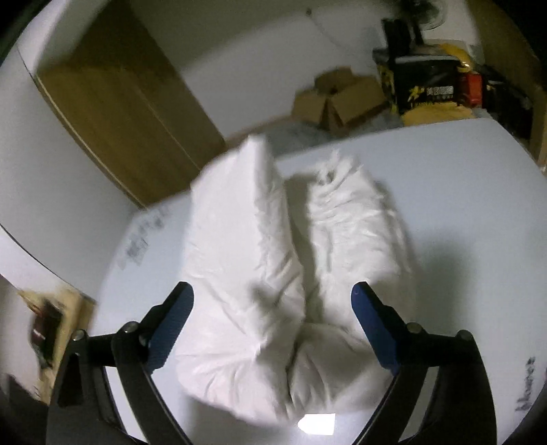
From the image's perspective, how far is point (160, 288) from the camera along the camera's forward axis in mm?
504

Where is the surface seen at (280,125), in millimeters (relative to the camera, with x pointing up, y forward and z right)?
(897, 1688, 64)

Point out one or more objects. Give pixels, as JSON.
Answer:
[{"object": "desk", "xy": [462, 205]}]

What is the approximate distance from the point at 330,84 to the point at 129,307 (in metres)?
1.66

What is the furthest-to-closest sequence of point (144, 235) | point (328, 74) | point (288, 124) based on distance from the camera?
point (288, 124) → point (328, 74) → point (144, 235)

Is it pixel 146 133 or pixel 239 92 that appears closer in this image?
pixel 146 133

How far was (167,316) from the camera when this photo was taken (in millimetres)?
81

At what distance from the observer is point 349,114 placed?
1.05m

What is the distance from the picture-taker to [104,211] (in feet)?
2.19

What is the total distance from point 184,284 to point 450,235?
0.34 meters

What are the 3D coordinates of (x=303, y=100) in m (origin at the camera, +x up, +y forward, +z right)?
(0.908, 1.292, 0.210)

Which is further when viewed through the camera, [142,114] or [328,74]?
[328,74]

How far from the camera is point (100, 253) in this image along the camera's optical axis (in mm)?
618

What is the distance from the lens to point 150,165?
941 mm

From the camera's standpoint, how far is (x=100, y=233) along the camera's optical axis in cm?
63.5

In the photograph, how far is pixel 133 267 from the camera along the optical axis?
648mm

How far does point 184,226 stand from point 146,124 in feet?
2.58

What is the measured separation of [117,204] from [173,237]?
39.6 centimetres
